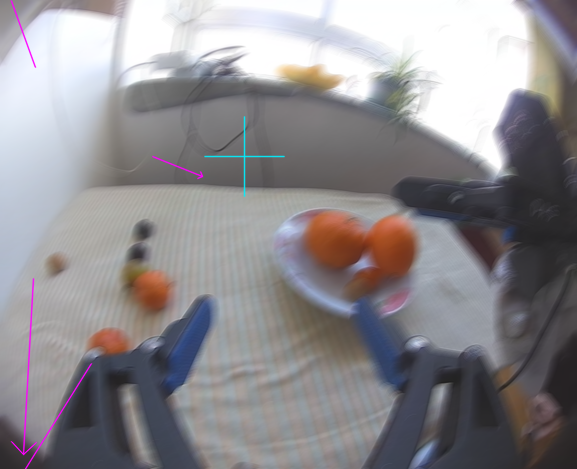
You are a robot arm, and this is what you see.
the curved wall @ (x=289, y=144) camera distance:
21.0 inches.
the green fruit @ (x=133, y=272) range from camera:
7.4 inches.
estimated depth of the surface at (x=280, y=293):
9.2 inches.
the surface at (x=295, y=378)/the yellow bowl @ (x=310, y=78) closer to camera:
The surface at (x=295, y=378).
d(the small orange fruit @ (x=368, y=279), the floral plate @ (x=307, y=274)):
2.8 inches.
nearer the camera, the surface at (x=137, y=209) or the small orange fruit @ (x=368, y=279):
The small orange fruit @ (x=368, y=279).
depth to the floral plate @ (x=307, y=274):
9.5 inches.
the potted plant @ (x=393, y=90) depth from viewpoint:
17.2 inches.
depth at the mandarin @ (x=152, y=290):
6.9 inches.
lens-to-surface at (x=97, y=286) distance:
7.2 inches.
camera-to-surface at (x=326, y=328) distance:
8.1 inches.
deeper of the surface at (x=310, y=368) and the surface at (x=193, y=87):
The surface at (x=193, y=87).
